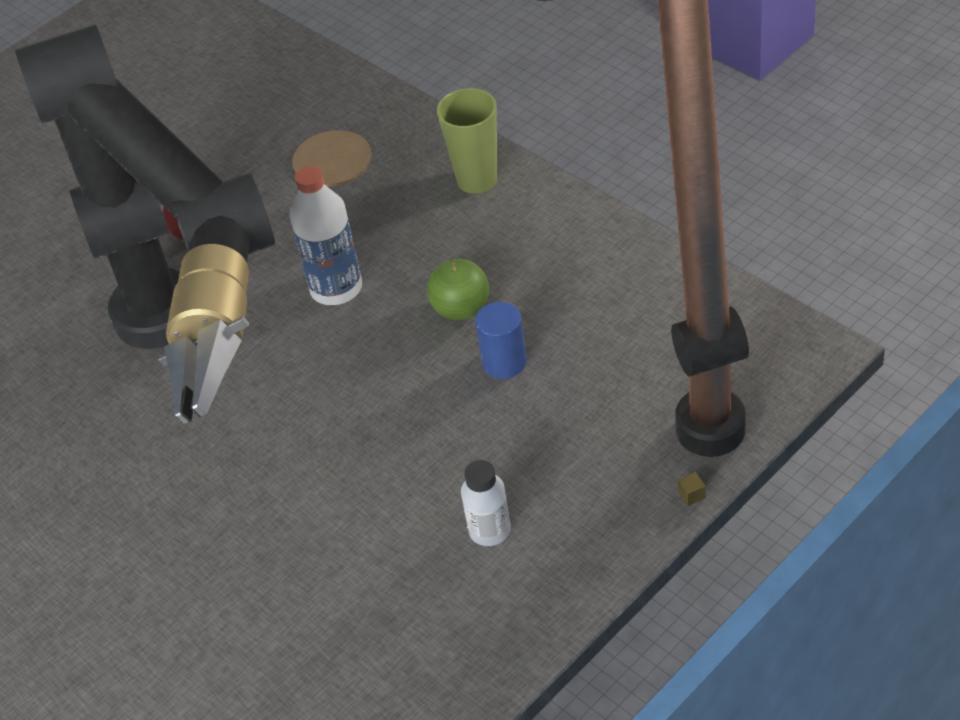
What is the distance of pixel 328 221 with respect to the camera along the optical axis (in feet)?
6.146

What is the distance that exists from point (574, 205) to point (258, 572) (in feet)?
1.982

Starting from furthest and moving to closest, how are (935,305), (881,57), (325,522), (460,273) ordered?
(881,57) → (935,305) → (460,273) → (325,522)

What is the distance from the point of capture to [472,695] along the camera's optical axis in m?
1.610

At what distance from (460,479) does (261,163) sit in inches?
22.74

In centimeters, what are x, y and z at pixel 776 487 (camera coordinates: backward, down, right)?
(-259.6, 19.5, 45.2)

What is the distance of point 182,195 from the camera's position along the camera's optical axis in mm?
1720

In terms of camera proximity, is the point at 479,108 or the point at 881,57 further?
the point at 881,57

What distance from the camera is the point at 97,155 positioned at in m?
1.773

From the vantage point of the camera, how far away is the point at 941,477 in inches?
60.09

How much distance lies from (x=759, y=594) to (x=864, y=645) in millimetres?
288

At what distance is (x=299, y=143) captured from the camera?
2.158 m

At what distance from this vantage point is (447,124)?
197.6 cm

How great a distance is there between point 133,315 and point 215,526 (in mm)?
303

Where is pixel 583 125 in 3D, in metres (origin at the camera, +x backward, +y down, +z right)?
(-3.185, -0.439, 0.194)

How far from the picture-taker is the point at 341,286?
194.5 cm

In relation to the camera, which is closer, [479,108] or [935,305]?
[479,108]
